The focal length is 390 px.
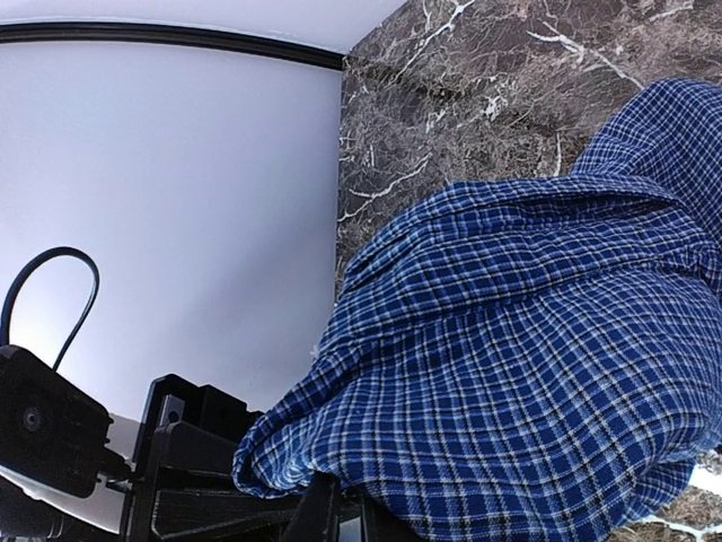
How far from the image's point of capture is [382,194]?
587 millimetres

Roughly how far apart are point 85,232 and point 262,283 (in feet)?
1.125

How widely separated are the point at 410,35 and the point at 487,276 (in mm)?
523

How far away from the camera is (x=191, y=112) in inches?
24.77

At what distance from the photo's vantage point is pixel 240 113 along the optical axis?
2.191 ft

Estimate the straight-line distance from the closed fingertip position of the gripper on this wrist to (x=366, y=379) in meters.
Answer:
0.032

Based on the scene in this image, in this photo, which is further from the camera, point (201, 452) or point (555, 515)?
point (201, 452)

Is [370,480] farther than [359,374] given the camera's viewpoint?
No

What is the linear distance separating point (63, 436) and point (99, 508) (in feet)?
0.165

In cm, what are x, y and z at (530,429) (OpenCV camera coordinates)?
(5.0, 4.4, 9.4)

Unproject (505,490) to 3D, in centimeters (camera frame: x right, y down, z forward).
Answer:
(3.9, 5.5, 8.2)

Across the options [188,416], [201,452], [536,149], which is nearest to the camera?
[201,452]

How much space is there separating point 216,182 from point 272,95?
20.7 centimetres

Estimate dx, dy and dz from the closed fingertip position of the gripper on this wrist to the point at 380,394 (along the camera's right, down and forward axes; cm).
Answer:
(0.9, -1.5, 1.7)

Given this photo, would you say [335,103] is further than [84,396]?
Yes

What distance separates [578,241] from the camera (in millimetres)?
137

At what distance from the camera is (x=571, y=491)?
77 mm

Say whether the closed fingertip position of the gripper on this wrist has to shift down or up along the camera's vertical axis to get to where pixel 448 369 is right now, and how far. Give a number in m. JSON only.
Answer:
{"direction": "up", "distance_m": 0.021}

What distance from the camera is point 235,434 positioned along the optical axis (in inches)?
6.65

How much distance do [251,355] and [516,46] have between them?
25.39 inches

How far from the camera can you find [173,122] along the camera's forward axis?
0.616 meters

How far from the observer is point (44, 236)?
52.7cm

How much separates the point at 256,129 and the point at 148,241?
0.287m

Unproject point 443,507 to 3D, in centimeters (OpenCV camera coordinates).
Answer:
(2.2, 5.5, 7.7)

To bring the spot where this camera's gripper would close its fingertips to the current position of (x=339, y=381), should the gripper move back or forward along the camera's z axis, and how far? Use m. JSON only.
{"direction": "forward", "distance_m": 0.029}

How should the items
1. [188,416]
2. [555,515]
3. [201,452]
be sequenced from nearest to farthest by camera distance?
[555,515], [201,452], [188,416]

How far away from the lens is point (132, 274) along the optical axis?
600 millimetres
